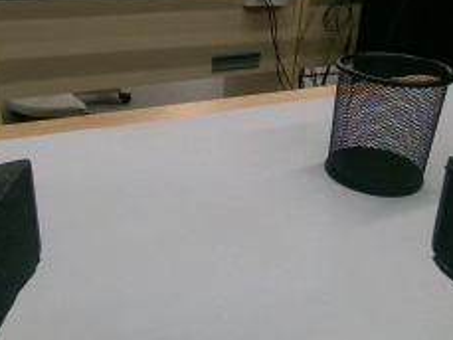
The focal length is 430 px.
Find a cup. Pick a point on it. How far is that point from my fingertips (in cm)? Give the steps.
Where the fingertips would meet: at (228, 174), depth: about 11.2 cm
Cup: at (392, 85), depth: about 30.8 cm
Forward = object depth - fingertip depth = 30.8 - 11.2 = 19.6 cm
Right of the fingertips: about 13.8 cm
Down from the fingertips: about -5.2 cm
Straight-line distance = sqrt(forward^2 + right^2 + down^2) = sqrt(19.6^2 + 13.8^2 + (-5.2)^2) = 24.5 cm
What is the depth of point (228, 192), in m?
0.350
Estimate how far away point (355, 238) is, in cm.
29.7
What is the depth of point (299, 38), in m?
1.725
